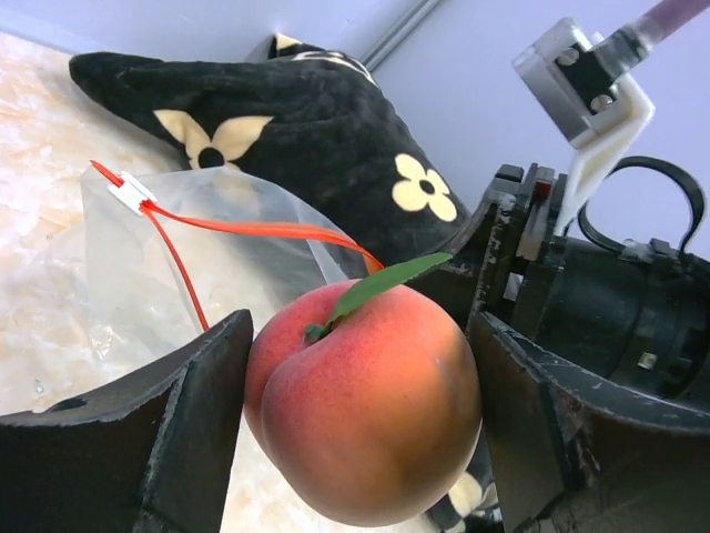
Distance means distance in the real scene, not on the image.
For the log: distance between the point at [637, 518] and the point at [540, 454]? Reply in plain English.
Somewhere around 2.7 centimeters.

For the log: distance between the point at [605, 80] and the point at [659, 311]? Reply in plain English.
Somewhere around 8.7 centimeters.

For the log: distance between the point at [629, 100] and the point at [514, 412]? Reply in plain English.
Somewhere around 11.0 centimeters.

